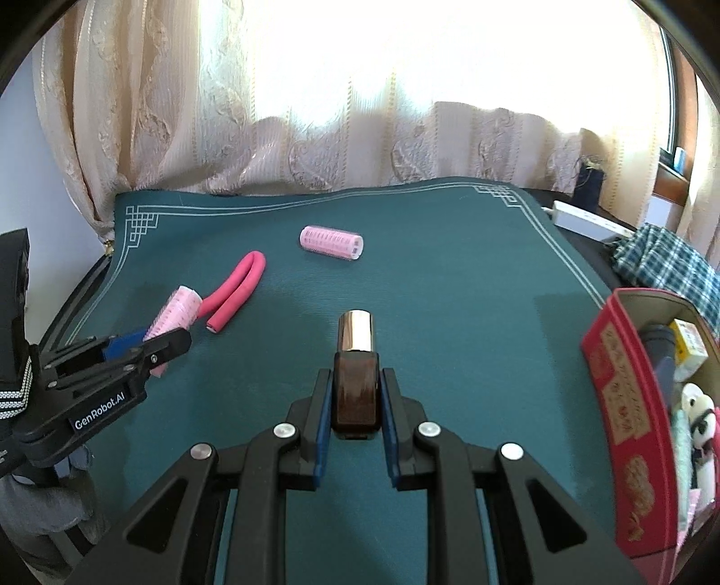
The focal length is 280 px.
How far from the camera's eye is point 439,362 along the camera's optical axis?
0.638ft

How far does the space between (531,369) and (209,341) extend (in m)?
0.28

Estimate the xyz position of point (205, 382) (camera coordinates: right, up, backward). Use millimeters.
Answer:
(-125, -64, -201)

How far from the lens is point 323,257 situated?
0.31 meters

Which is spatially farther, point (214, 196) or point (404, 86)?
point (214, 196)

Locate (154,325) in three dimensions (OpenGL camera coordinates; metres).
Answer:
(-0.146, -0.014, -0.162)

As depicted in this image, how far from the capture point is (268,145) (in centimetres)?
37.9

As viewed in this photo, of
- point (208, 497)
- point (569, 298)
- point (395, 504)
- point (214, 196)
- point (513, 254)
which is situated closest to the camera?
point (208, 497)

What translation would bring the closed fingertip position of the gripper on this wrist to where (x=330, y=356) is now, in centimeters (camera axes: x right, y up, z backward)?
(-2.0, -0.2, -8.1)

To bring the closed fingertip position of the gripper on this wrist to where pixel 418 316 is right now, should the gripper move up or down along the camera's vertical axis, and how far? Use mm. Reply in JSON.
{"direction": "up", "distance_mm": 28}

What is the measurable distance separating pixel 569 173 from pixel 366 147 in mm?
436

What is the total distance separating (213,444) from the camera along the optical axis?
161mm

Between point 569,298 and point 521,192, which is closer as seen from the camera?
point 569,298

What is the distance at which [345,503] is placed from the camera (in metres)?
0.13

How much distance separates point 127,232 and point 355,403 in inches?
21.97

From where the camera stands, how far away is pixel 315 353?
8.39 inches

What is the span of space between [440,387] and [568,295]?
18.2 cm

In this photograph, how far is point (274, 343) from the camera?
22.5 cm

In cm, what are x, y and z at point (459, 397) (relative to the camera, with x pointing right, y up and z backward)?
(7.2, -6.2, -17.2)

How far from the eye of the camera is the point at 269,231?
37.3 cm

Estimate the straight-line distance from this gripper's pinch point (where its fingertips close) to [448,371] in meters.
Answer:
0.09

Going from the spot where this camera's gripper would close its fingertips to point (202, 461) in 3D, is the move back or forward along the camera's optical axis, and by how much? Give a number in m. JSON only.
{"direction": "back", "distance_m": 0.070}

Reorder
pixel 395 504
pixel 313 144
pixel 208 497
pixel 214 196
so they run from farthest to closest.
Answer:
pixel 214 196
pixel 313 144
pixel 395 504
pixel 208 497

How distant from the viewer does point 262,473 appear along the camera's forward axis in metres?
0.06

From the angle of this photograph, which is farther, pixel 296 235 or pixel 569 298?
pixel 296 235

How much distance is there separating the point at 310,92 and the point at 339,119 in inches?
2.45

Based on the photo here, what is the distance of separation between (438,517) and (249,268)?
300 mm
